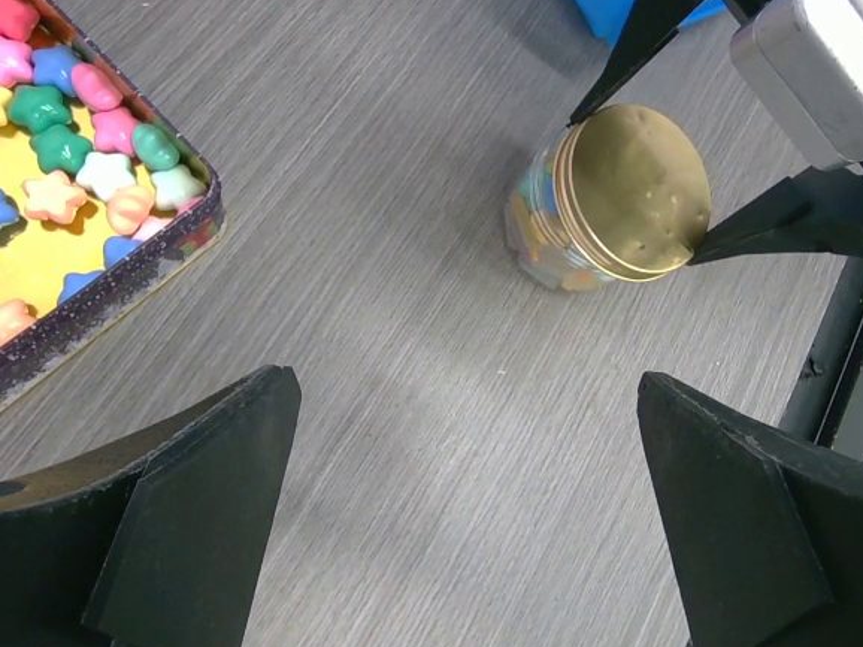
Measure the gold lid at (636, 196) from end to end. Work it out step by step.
Actual size: about 7.9 cm
Opposite edges: (586, 121), (681, 264)
Apparent size = sqrt((681 - 586)^2 + (264 - 121)^2) = 172 px
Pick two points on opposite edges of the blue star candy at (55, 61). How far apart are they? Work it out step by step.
Actual size: about 1.9 cm
Opposite edges: (52, 86), (58, 46)
Apparent size = sqrt((58 - 52)^2 + (86 - 46)^2) = 40 px
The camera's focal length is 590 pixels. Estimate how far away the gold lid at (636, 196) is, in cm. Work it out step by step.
Depth = focal length * actual size / apparent size = 590 * 7.9 / 172 = 27.1 cm
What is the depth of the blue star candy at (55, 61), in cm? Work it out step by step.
Depth = focal length * actual size / apparent size = 590 * 1.9 / 40 = 28.0 cm
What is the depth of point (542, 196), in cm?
27.8
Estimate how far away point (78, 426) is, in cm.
25.7
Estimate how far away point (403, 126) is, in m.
0.328
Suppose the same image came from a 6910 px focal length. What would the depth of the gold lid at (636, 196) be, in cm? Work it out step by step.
Depth = focal length * actual size / apparent size = 6910 * 7.9 / 172 = 317.4 cm
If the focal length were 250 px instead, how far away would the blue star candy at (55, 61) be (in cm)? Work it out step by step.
Depth = focal length * actual size / apparent size = 250 * 1.9 / 40 = 11.9 cm
